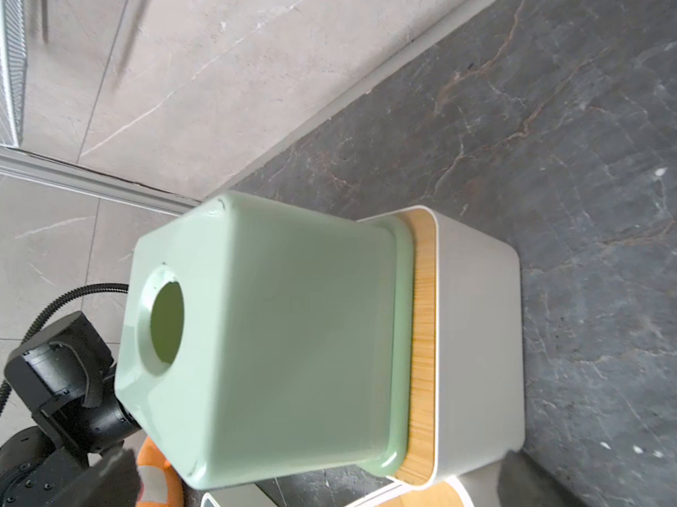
Question: From this vantage point, how far off is pixel (x=100, y=73) in metres? Just the number.
Answer: 0.442

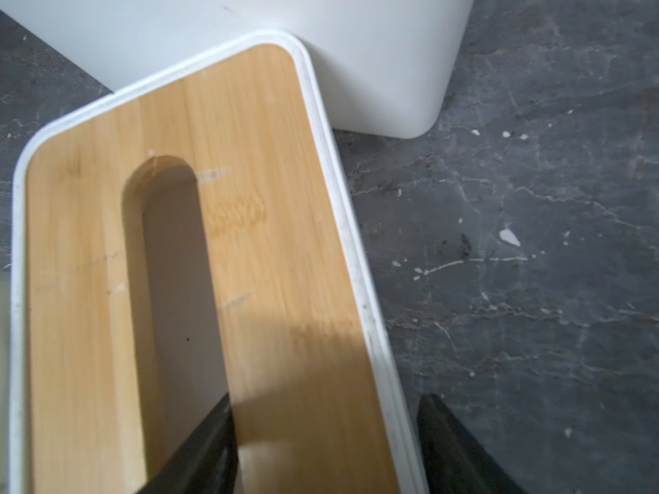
Question: From this vantage point, how far off is pixel (x=233, y=339) in metres? Just the number.
Answer: 0.083

